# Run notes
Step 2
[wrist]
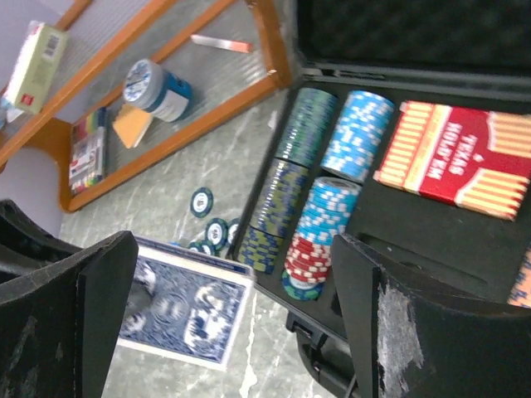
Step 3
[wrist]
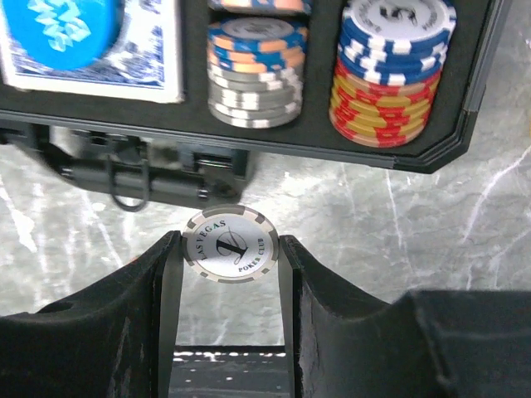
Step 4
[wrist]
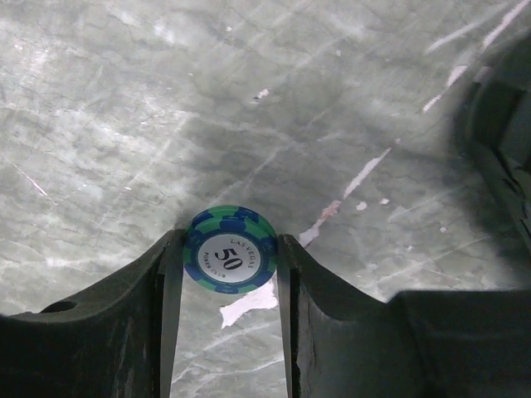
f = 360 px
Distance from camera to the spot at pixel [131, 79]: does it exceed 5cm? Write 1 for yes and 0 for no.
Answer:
1
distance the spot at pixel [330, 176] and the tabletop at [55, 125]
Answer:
Approximately 10.3cm.
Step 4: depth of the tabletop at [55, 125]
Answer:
Approximately 12.6cm.
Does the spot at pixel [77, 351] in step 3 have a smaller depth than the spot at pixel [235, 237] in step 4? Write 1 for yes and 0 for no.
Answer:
1
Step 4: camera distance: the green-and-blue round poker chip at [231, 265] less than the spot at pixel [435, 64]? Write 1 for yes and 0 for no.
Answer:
0
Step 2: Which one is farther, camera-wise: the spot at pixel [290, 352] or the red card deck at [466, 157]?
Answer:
The spot at pixel [290, 352].
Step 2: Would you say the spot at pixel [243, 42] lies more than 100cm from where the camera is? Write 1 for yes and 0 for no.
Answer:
0
